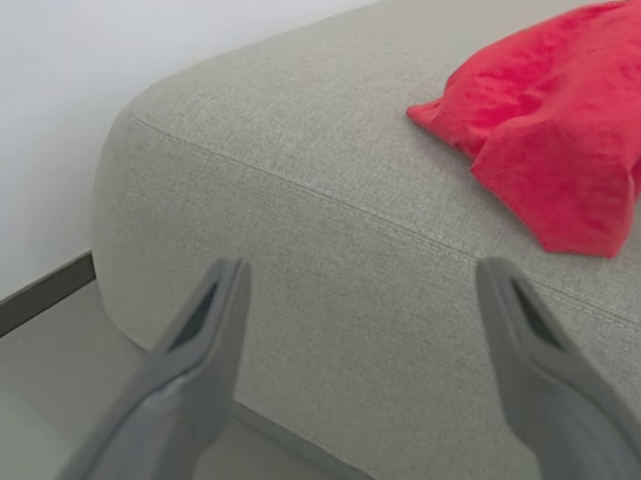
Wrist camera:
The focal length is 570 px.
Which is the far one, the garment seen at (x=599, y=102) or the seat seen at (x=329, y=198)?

the seat

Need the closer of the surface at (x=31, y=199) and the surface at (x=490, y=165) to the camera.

the surface at (x=490, y=165)

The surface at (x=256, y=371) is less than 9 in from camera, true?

no

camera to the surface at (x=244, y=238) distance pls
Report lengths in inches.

17.3 in

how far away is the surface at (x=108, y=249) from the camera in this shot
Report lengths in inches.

21.1 in

